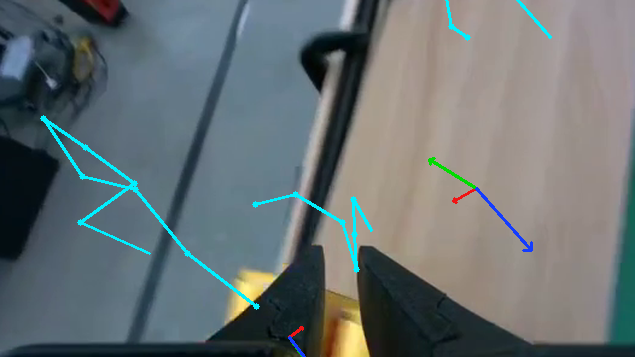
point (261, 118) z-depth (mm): 1600
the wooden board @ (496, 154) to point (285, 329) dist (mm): 264
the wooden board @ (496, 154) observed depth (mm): 284
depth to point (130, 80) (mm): 2122
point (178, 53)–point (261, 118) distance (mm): 768
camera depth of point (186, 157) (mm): 1706
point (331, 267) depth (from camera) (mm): 304
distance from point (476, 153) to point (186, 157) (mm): 1577
